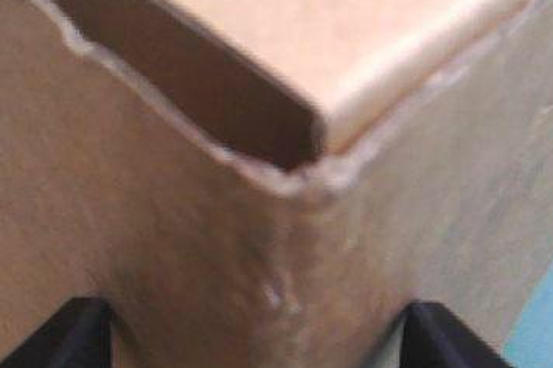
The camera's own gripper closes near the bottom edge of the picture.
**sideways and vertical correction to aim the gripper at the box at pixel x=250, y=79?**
The offset is 0.001 metres to the left and 0.051 metres up.

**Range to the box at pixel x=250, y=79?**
Maybe 0.082 metres.

